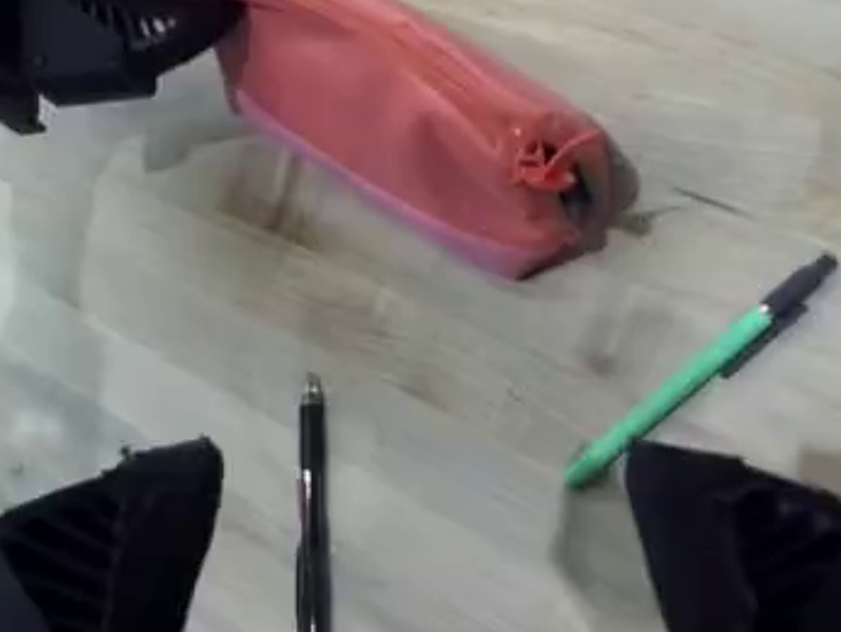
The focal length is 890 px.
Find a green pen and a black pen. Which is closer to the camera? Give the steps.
Green pen: pixel (698, 373), depth: about 37.7 cm
Black pen: pixel (317, 514), depth: about 45.8 cm
Compare the depths: 37.7 < 45.8
Answer: green pen
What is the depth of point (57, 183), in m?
0.56
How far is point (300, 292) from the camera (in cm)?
47.7
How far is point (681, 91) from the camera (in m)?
0.40
